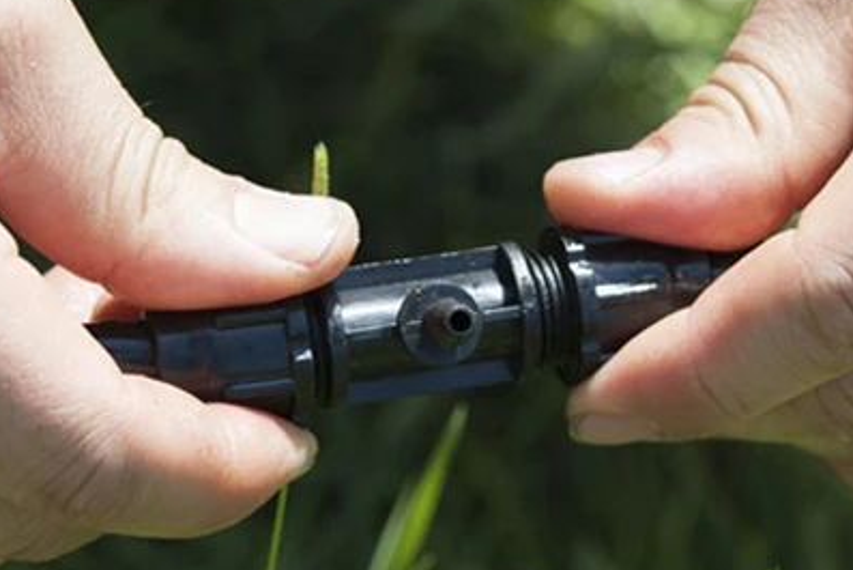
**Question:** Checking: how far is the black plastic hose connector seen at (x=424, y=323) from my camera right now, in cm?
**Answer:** 44.5

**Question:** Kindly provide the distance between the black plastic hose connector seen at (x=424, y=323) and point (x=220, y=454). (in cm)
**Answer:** 3.3

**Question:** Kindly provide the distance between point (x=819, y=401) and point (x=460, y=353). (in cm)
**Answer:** 5.8

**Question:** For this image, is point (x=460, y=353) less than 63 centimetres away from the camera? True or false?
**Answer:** True

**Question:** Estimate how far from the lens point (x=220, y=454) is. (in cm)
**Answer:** 44.4

